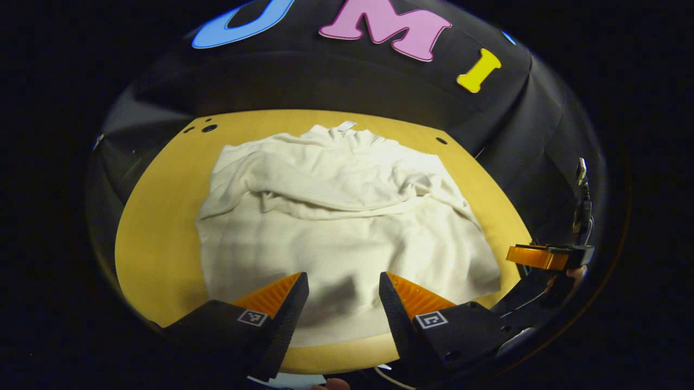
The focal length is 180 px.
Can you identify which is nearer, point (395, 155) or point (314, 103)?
point (395, 155)

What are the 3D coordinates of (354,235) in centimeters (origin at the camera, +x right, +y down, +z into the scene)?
(1.1, 5.5, 23.2)

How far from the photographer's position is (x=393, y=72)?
39.5 centimetres

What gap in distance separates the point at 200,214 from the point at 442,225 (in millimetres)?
381

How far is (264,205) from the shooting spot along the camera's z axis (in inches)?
9.10

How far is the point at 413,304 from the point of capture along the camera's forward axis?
8.2 centimetres

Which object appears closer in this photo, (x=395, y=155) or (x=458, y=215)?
(x=458, y=215)

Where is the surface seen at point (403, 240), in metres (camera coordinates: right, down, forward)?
(0.078, 0.063, 0.224)

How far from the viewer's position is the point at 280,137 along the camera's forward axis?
33.9 centimetres

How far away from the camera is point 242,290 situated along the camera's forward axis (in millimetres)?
149

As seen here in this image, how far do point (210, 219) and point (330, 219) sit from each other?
7.22 inches

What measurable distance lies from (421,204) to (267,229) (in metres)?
0.247

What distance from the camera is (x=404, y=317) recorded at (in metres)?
0.072

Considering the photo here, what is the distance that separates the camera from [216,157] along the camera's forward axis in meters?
0.296

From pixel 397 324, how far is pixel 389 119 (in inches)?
26.39

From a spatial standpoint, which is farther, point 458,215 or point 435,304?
point 458,215

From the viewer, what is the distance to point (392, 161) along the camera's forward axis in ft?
1.131

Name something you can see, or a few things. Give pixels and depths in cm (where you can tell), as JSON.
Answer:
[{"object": "cream zip-neck garment", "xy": [336, 216], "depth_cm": 24.1}, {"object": "wooden table", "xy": [157, 216]}]
